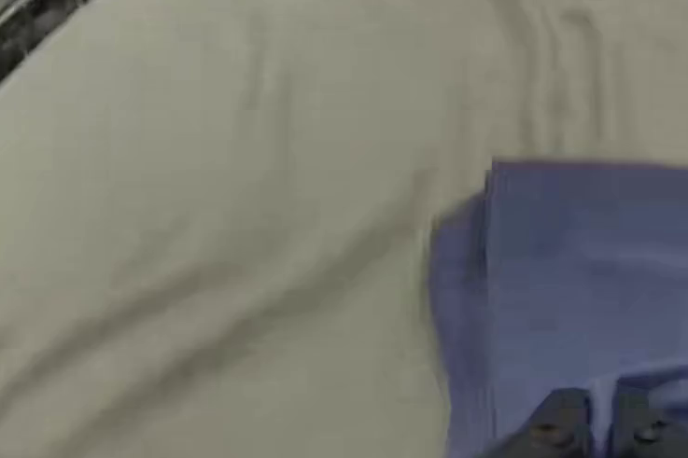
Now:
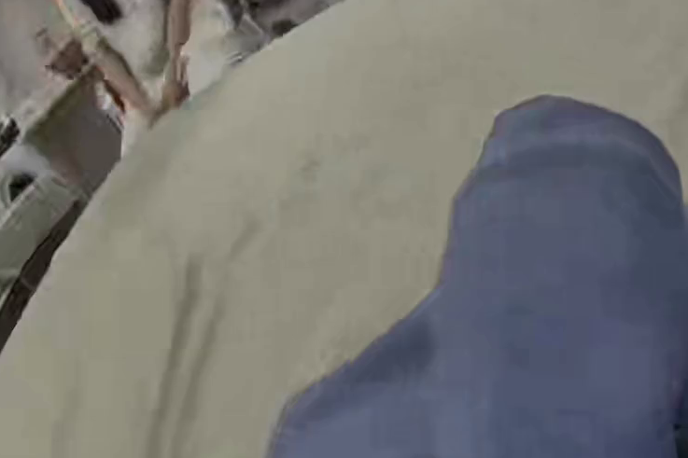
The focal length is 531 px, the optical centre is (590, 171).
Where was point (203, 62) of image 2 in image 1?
out of view
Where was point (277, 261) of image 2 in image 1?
out of view
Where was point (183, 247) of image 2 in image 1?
out of view
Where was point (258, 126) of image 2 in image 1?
out of view
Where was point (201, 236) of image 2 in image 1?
out of view
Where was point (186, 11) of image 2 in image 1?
out of view
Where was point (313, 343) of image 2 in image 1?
out of view
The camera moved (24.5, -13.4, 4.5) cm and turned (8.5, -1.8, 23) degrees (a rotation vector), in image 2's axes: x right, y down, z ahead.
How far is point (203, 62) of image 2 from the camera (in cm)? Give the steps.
Match in image 1: out of view, so can't triangulate
Depth by eye ≈ 107.1 cm
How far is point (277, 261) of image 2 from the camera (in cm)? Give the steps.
Match in image 1: out of view, so can't triangulate
Depth by eye ≈ 30.5 cm
